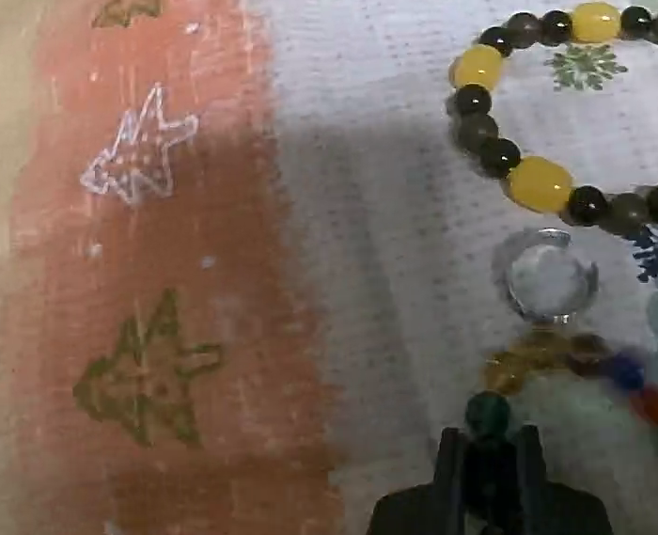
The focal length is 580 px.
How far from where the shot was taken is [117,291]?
0.146m

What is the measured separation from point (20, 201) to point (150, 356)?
0.269 ft

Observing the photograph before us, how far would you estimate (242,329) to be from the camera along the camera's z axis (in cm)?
13.2

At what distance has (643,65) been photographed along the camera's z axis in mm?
135

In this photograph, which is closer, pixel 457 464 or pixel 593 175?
pixel 457 464

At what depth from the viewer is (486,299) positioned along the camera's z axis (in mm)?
121

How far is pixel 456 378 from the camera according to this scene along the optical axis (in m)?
0.116

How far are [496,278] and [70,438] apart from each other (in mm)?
112

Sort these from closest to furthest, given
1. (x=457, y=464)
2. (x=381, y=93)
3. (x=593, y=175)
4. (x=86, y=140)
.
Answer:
(x=457, y=464) < (x=593, y=175) < (x=381, y=93) < (x=86, y=140)

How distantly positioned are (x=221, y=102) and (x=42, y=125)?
0.074 m

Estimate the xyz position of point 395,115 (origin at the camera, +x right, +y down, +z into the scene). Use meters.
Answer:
(0.016, -0.039, 0.145)

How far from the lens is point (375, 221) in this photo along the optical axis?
5.31 inches

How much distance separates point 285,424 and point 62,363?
0.067 metres

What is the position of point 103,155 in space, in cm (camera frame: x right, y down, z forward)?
(-7.1, -3.4, 16.7)

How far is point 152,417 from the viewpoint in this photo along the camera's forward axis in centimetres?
12.9

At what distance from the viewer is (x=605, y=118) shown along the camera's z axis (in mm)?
132

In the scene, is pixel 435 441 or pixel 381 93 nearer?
pixel 435 441

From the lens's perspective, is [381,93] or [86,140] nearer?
[381,93]

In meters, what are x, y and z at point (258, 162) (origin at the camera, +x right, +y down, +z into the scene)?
(-0.019, -0.027, 0.150)

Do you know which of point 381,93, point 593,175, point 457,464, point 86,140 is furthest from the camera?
point 86,140

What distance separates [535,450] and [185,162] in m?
0.116

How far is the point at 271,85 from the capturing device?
15.9 cm
